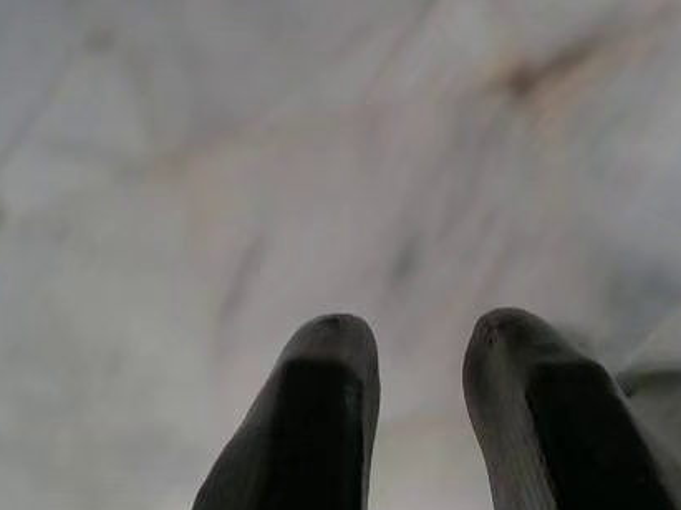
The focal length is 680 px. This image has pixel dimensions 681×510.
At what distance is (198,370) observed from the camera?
731 millimetres

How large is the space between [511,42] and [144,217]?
0.438 meters

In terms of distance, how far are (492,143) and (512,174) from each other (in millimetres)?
38

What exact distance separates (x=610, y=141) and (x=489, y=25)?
17.2 centimetres

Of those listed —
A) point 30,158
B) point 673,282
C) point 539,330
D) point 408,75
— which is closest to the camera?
point 539,330

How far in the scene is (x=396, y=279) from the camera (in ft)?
2.210

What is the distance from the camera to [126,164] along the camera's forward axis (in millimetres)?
788

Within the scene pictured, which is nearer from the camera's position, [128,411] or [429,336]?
[429,336]

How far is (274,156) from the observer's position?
0.746m

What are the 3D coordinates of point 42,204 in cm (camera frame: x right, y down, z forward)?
(-34.5, -5.8, 80.1)

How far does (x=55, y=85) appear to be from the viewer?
0.816 meters

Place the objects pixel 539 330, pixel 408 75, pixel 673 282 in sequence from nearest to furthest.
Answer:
pixel 539 330 → pixel 673 282 → pixel 408 75

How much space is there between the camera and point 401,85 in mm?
713

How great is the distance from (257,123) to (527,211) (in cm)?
31.2

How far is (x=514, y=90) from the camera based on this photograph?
673 millimetres

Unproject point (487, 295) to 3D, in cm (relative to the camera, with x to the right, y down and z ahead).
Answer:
(14.3, 4.0, 64.9)

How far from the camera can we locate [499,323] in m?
0.097

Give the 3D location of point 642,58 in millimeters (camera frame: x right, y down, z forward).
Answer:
(296, -192, 657)

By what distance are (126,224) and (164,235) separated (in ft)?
0.163

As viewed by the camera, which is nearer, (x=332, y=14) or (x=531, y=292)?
(x=531, y=292)

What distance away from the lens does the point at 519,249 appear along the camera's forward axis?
0.649m

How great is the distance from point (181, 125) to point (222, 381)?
0.294 metres
